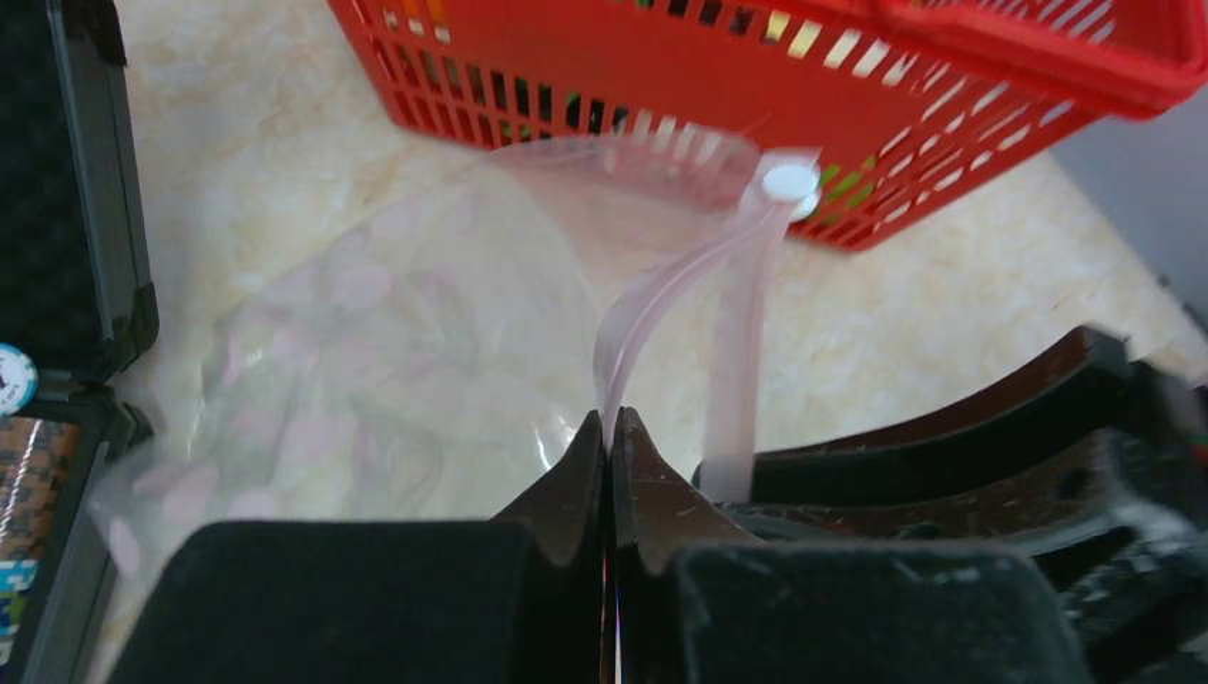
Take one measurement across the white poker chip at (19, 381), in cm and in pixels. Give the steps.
Actual span ≈ 3.1 cm
Endpoints: (19, 351), (19, 409)
Span in the image = 409 - 351 = 58 px
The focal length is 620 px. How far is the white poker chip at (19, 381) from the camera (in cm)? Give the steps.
Depth = focal length * actual span / span in the image = 620 * 3.1 / 58 = 33.1 cm
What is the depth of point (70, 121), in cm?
28.6
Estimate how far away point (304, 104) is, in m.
0.466
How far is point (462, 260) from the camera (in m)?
0.436
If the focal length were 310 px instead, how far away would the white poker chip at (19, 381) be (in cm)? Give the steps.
Depth = focal length * actual span / span in the image = 310 * 3.1 / 58 = 16.6 cm
